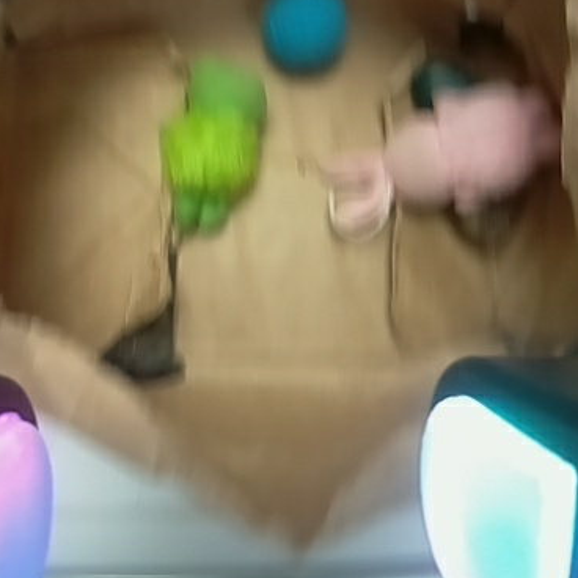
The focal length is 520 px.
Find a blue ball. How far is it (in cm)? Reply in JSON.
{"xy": [305, 10], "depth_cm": 23.4}
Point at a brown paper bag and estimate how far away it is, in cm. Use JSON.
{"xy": [19, 101], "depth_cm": 26.1}
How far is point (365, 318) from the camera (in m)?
0.241
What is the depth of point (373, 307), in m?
0.242
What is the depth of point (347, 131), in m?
0.260
